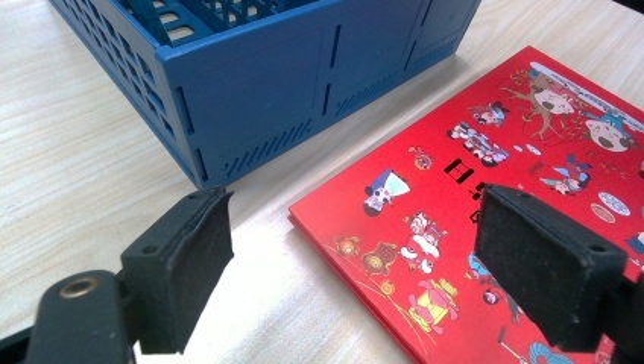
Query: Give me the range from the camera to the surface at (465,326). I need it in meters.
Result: Looks like 0.139m.
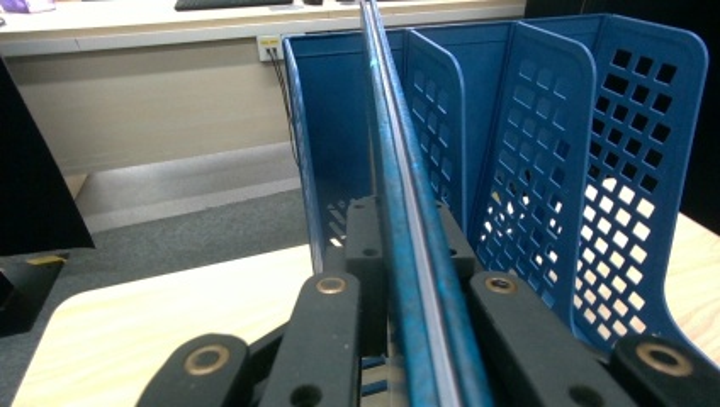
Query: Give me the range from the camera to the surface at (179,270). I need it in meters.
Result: Looks like 1.331m.
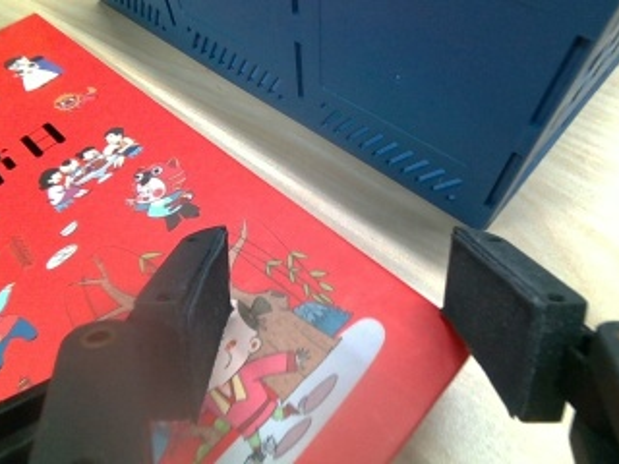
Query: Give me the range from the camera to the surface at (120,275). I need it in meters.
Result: Looks like 0.108m.
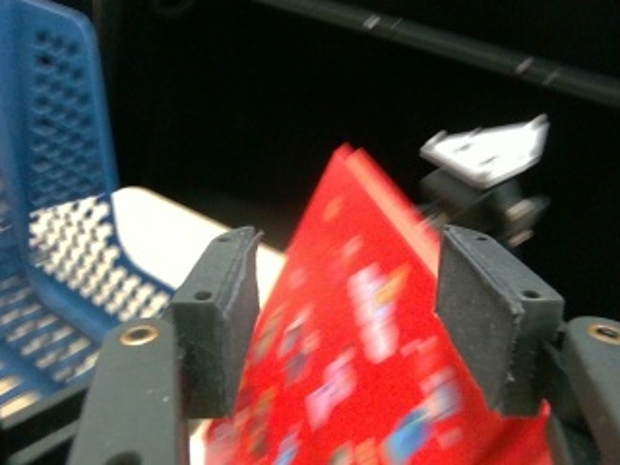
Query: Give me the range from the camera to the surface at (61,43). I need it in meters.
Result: Looks like 0.347m.
